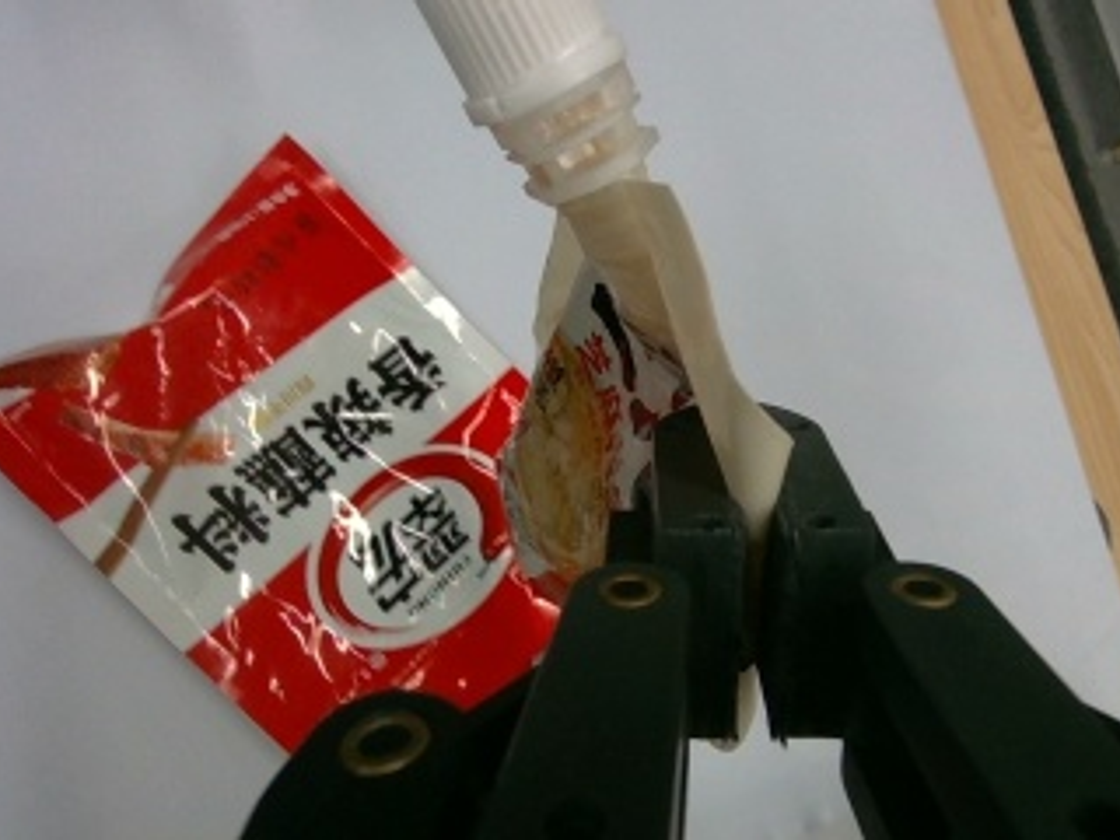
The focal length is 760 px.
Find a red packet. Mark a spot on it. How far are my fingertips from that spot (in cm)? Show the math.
Where the fingertips would meet: at (723, 463), depth ≈ 11.2 cm
Red packet: at (250, 446), depth ≈ 27.2 cm
Forward = object depth - fingertip depth = 27.2 - 11.2 = 16.0 cm
Right of the fingertips ≈ -15.7 cm
Down from the fingertips ≈ 0.3 cm
Total distance = √(forward² + right² + down²) = √(16.0² + (-15.7)² + 0.3²) = 22.4 cm
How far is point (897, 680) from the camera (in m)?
0.063
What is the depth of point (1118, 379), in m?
0.469
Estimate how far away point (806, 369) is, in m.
0.373
